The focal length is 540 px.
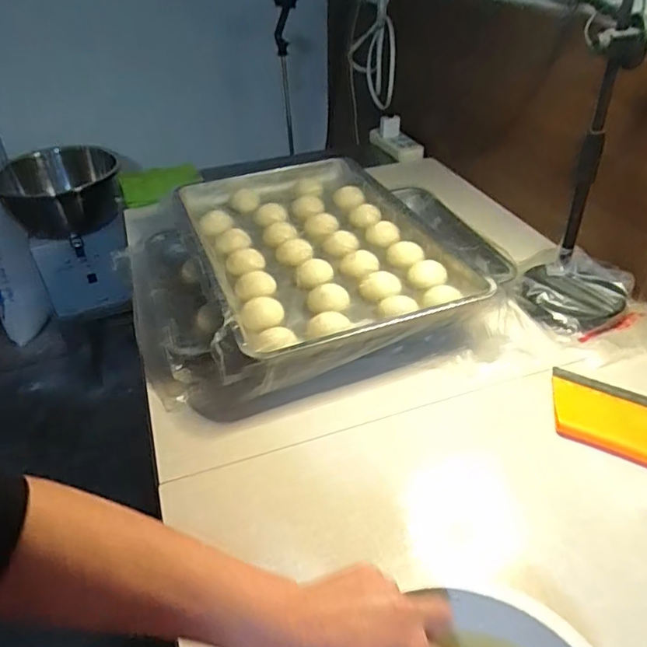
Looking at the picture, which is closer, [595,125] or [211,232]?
[595,125]

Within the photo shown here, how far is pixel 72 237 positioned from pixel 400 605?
1.643m

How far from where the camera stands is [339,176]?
1205 millimetres

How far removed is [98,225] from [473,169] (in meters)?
1.131

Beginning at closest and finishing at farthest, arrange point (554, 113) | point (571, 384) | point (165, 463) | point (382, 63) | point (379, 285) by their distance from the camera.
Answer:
point (165, 463) → point (571, 384) → point (379, 285) → point (554, 113) → point (382, 63)

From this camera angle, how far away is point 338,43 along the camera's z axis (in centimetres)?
211.9

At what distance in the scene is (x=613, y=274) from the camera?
0.929 meters

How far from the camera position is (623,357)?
2.675 ft

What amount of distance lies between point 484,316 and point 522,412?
0.168 metres

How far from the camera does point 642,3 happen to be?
27.81 inches

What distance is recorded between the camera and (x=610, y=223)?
1003 mm

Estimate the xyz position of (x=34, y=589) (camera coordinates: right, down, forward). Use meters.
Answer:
(-0.160, 0.148, 0.301)

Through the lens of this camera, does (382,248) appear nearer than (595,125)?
No

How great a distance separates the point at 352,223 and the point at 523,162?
1.604ft

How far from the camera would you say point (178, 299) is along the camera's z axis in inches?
34.37

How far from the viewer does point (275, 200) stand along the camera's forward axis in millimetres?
1153

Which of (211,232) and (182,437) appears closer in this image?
(182,437)

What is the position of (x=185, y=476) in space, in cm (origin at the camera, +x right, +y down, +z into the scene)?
(-16.9, 18.7, 66.3)

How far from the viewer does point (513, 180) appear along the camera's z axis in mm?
1313

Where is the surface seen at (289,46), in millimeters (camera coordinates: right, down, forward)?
(-104, -854, 1668)

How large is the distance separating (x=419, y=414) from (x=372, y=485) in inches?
5.22

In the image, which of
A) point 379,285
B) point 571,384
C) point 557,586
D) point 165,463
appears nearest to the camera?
point 557,586

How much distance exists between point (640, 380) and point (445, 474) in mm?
341
